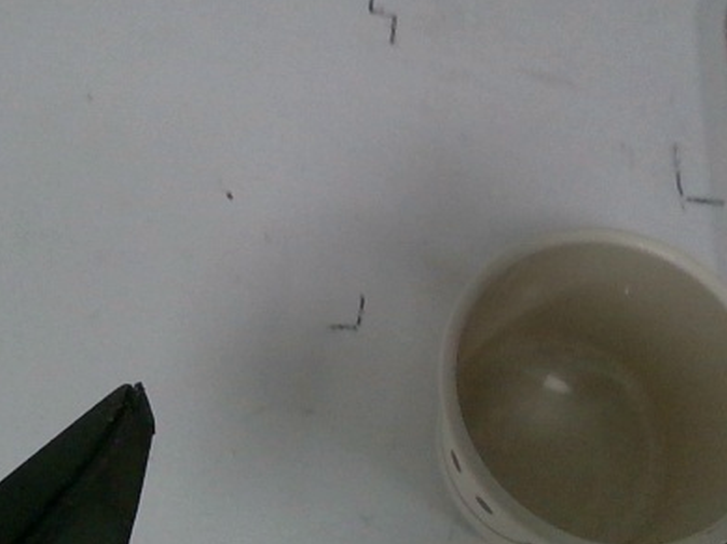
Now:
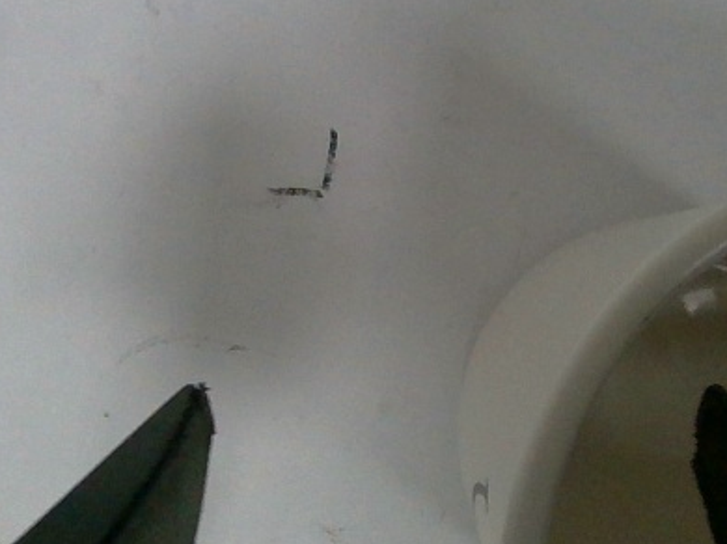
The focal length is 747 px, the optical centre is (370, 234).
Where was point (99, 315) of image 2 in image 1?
[235, 394]
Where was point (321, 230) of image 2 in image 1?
[356, 347]
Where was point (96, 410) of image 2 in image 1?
[230, 447]
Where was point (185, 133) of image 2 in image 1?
[283, 299]
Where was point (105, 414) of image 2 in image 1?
[236, 449]
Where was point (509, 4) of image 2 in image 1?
[450, 233]
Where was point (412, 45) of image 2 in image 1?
[401, 254]
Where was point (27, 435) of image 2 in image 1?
[190, 462]
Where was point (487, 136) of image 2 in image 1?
[443, 297]
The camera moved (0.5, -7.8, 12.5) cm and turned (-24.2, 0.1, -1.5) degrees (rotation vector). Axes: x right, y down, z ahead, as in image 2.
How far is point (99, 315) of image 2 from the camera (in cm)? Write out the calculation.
Match in image 1: (235, 394)
Lens distortion: small
With the camera's turn undone = (235, 394) rotated by (24.2, -0.1, 1.5) degrees = (234, 70)
Shift in y = 70 - 315 = -245 px
Pixels from centre = 70 - 234 = -164 px
Depth = (focal length * move down - pixels from centre * move ahead) / shift = (747 * (-7.8) - (-164) * 12.5) / (-245) = (-5826.6 - (-2050)) / (-245) = -3776.6 / (-245) = 15.4 cm
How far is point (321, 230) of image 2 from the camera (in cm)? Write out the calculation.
Match in image 1: (356, 347)
Lens distortion: small
With the camera's turn undone = (356, 347) rotated by (24.2, -0.1, 1.5) degrees = (356, 25)
Shift in y = 25 - 230 = -205 px
Pixels from centre = 25 - 234 = -209 px
Depth = (focal length * move down - pixels from centre * move ahead) / shift = (747 * (-7.8) - (-209) * 12.5) / (-205) = (-5826.6 - (-2612.5)) / (-205) = -3214.1 / (-205) = 15.7 cm
